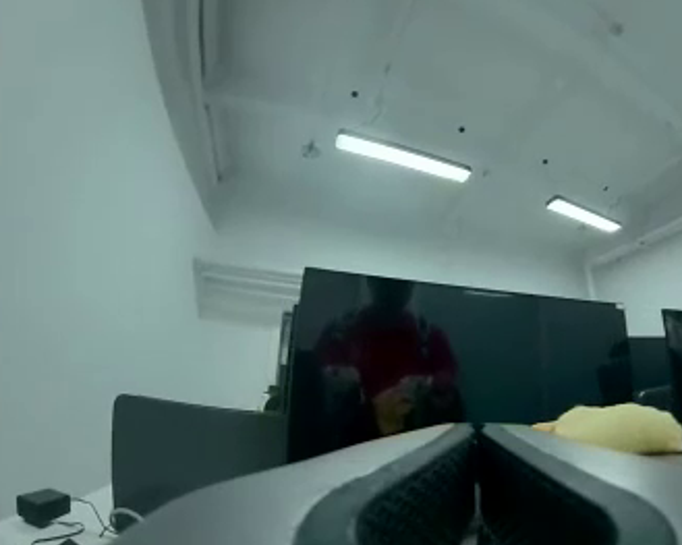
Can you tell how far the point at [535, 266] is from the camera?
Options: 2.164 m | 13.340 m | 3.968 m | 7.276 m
3.968 m
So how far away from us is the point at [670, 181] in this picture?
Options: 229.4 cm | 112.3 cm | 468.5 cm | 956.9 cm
229.4 cm
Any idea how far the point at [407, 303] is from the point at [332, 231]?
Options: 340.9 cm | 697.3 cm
340.9 cm
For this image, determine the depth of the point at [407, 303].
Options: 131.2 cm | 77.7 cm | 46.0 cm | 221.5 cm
46.0 cm
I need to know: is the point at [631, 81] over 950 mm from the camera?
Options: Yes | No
Yes
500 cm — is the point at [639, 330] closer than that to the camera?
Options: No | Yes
Yes
